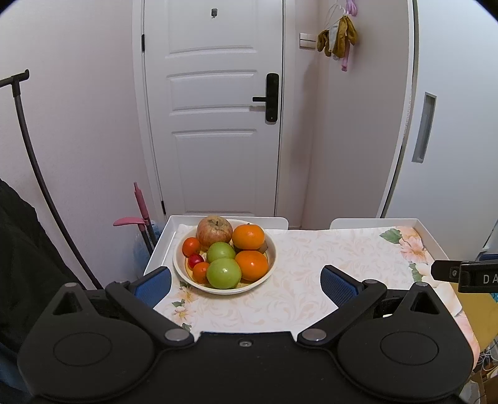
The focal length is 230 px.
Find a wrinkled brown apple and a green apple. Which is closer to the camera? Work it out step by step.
Wrinkled brown apple: pixel (213, 229), depth ≈ 43.5 cm
Green apple: pixel (223, 274), depth ≈ 35.2 cm
Depths: 35.2 < 43.5
Answer: green apple
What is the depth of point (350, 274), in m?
0.421
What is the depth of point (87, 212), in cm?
79.6
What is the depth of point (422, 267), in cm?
41.7
